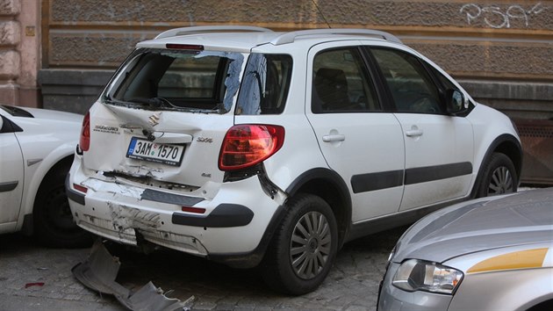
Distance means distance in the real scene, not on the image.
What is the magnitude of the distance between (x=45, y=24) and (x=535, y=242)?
335 inches

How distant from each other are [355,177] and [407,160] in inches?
22.7

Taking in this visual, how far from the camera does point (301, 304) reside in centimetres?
502

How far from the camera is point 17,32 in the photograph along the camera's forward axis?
33.4ft

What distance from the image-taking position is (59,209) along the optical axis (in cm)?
618

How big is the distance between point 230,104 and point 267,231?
82 cm

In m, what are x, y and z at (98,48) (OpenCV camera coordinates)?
(-2.35, -1.41, 10.23)

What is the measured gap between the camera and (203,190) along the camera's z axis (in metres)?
4.74

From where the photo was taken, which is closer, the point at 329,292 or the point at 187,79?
the point at 329,292

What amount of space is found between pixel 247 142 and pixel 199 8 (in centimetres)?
565

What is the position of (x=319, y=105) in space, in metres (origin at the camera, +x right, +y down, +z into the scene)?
(0.29, -0.33, 5.22)

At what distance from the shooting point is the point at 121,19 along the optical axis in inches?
400

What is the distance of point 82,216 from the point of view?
5254mm

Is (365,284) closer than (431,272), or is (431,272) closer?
(431,272)

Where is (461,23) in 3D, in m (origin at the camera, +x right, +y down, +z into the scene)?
(2.28, -1.63, 9.52)

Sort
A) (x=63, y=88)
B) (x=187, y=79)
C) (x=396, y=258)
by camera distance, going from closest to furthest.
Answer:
(x=396, y=258), (x=187, y=79), (x=63, y=88)

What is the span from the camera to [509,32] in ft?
31.0

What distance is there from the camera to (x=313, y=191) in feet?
17.2

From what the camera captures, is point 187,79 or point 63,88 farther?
point 63,88

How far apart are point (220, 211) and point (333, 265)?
1527 mm

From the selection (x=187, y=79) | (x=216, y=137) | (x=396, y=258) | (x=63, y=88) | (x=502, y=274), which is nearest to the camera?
(x=502, y=274)

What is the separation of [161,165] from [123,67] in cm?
99

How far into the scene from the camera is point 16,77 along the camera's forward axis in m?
10.3
